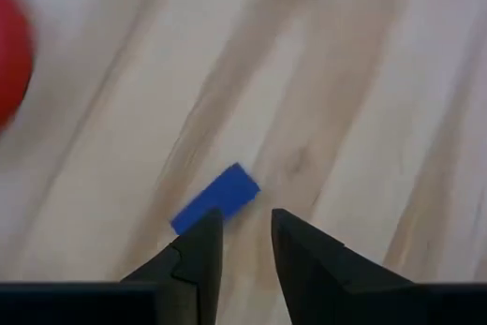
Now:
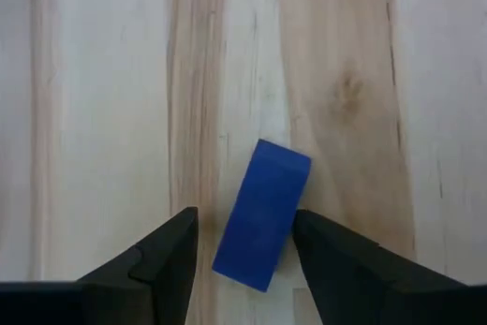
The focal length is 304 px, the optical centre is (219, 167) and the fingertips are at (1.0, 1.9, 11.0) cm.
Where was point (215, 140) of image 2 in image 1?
[208, 150]
